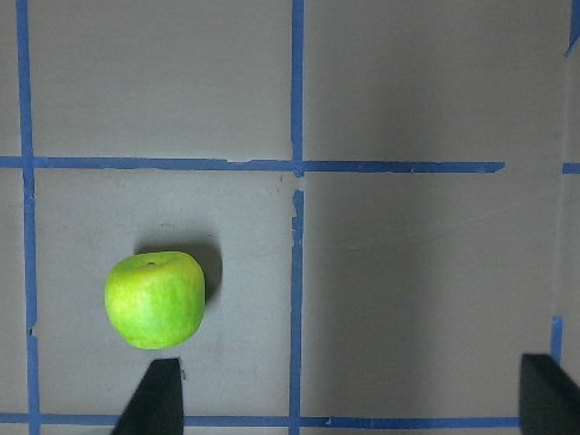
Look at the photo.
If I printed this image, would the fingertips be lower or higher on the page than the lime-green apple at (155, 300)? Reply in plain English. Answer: The fingertips are lower in the image.
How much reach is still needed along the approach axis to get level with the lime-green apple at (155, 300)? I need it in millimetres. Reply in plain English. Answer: The remaining forward travel before the fingers are even with the lime-green apple at (155, 300) is 266mm.
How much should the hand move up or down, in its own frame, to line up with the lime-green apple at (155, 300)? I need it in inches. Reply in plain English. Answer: The up/down offset of the lime-green apple at (155, 300) from the tool axis, in the gripper's frame, is 3.0in down.
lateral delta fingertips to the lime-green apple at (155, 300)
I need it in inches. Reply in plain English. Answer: Compared with the fingertips, the lime-green apple at (155, 300) sits off to the side by 5.2in to the left.
